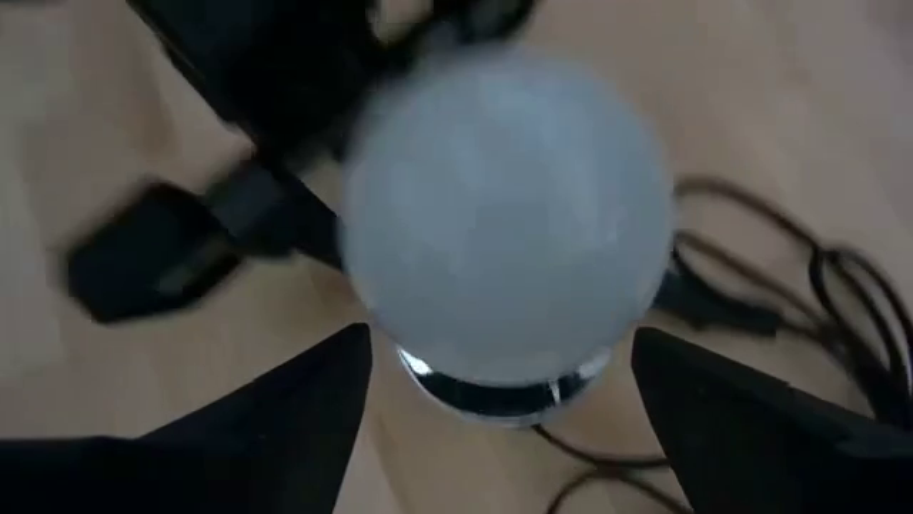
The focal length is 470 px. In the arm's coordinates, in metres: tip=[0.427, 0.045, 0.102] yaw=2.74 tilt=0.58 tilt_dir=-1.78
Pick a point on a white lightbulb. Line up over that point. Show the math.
White lightbulb: pixel (508, 213)
Where the gripper would land: (503, 339)
Gap right in the picture ~ 0.002 m
Gap up in the picture ~ 0.018 m
Picture right, in the arm's axes = (cos(yaw), sin(yaw)) = (cos(2.74), sin(2.74)) = (-0.920, 0.391)
Picture up, in the arm's axes = (-sin(yaw), cos(yaw)) = (-0.391, -0.920)
Move = gap right * picture right + gap up * picture up = 0.002 * (-0.920, 0.391) + 0.018 * (-0.391, -0.920) = (-0.009, -0.016) m
New position = tip + move = (0.427, 0.045) + (-0.009, -0.016) = (0.418, 0.029) m
Length of the move = sqrt((-0.009)**2 + (-0.016)**2) = 0.018 m
Lined up already (within 0.02 m)? 0.018 < 0.02, so yes
